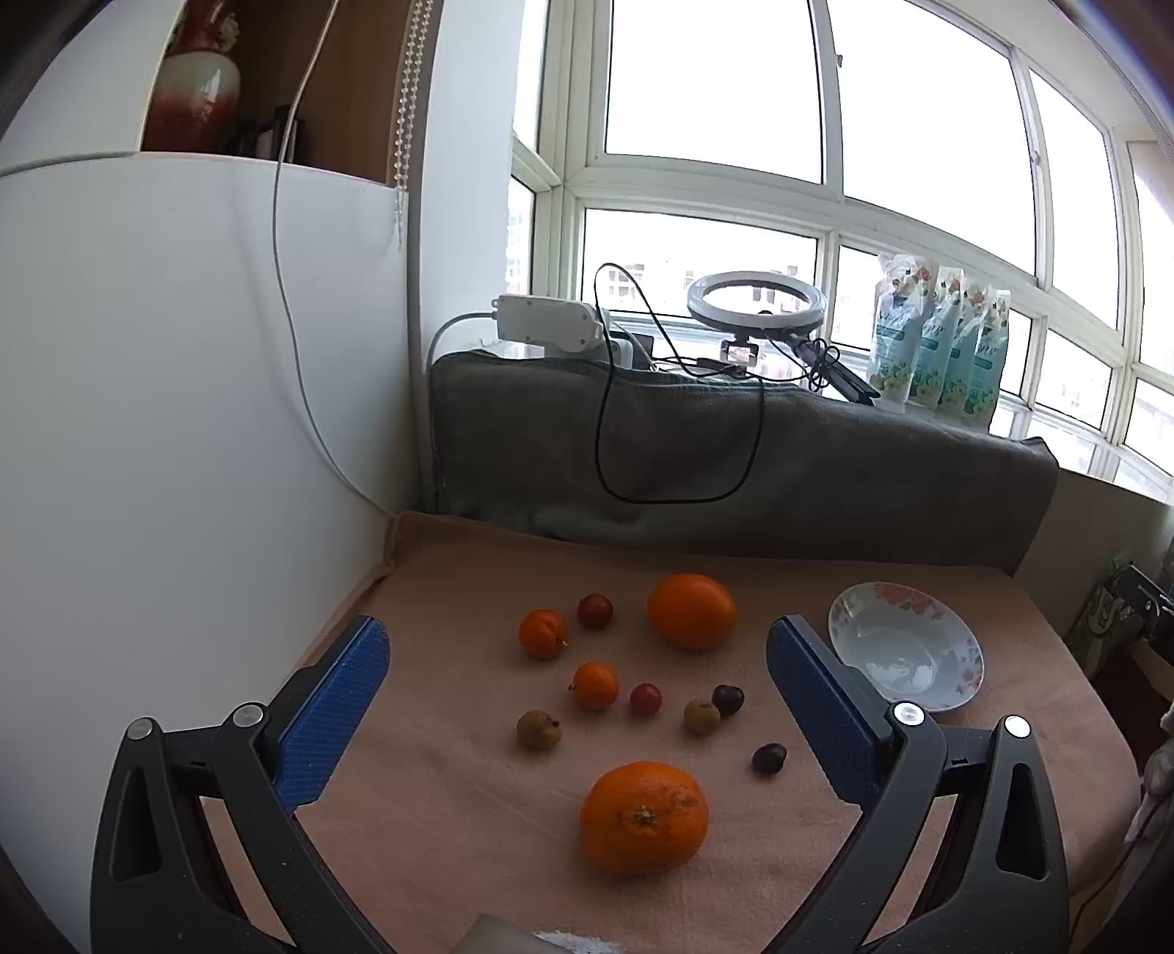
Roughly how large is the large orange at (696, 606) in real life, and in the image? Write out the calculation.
Actual size ≈ 6.4 cm
Edges: (665, 638), (720, 583)
Size in the image = √((720 - 665)² + (638 - 583)²) = 78 px
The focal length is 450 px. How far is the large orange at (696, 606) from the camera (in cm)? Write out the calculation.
Depth = focal length × actual size / size in the image = 450 × 6.4 / 78 = 36.9 cm
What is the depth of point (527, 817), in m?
0.220
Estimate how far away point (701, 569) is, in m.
0.462
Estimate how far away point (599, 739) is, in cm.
28.1
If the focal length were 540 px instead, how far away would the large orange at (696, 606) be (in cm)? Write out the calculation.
Depth = focal length × actual size / size in the image = 540 × 6.4 / 78 = 44.3 cm
